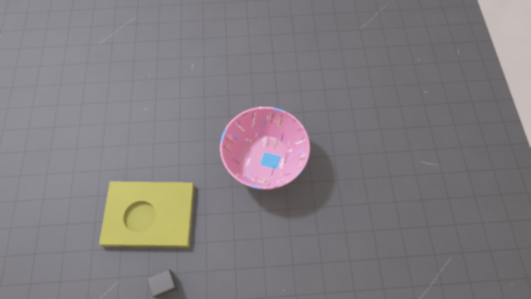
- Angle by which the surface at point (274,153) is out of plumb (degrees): 90
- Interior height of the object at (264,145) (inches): 1.5
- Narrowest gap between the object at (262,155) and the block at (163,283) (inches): 4.5
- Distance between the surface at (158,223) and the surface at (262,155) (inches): 5.6
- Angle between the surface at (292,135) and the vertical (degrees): 27
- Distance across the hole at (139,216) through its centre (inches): 1.4
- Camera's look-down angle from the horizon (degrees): 66
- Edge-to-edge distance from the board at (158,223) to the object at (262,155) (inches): 1.9
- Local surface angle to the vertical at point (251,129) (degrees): 30
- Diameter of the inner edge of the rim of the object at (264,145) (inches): 3.8
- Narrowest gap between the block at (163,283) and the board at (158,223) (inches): 1.0
